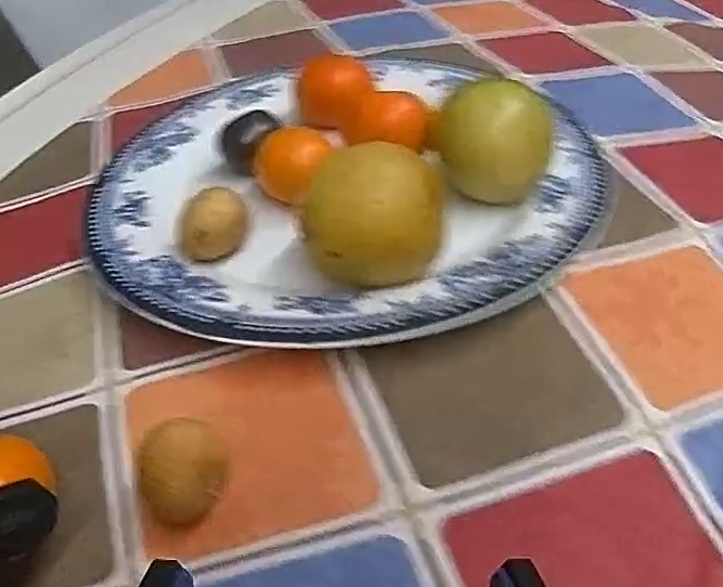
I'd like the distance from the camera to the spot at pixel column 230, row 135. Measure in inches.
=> Depth: 11.2 inches.
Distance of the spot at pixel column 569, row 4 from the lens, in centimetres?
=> Roughly 46.4 centimetres.
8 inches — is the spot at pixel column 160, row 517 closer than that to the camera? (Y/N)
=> Y
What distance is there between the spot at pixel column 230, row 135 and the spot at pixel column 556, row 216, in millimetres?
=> Straight line: 141 millimetres.
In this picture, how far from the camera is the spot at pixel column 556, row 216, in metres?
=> 0.241 metres or so.
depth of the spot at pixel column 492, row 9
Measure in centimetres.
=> It's 45.7 centimetres away.
